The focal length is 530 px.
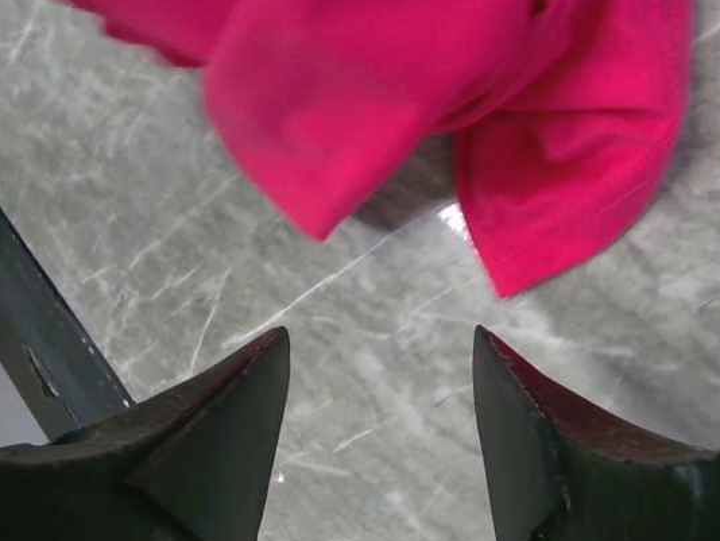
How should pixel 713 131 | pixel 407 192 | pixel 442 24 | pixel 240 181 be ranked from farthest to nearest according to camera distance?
pixel 240 181, pixel 407 192, pixel 713 131, pixel 442 24

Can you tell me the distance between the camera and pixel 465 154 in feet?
0.672

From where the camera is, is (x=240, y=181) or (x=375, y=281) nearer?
(x=375, y=281)

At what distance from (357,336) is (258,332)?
0.069 m

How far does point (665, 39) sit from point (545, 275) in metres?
0.086

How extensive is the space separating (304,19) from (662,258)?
13.9cm

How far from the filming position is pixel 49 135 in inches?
15.90

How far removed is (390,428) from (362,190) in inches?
4.98

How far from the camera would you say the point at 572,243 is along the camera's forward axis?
0.186 m

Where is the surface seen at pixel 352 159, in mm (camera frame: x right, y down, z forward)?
(-2, -36, 173)

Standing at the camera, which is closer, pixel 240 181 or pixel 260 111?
pixel 260 111

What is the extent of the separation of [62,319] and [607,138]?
41.6cm

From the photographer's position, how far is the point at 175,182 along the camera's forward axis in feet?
1.065

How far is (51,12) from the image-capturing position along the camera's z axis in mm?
379

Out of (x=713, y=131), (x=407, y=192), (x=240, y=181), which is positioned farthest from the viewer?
(x=240, y=181)

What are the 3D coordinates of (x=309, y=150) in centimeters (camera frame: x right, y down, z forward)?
(-1.7, -4.1, 18.4)

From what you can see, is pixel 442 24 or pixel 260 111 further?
pixel 260 111

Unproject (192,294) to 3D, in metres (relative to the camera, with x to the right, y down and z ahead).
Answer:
(-0.101, 0.015, 0.329)

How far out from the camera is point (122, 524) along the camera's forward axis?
0.063 metres

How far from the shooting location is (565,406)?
0.287 feet

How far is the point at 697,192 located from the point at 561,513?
0.144 meters

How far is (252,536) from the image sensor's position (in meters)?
0.114

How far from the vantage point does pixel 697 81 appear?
16.3cm
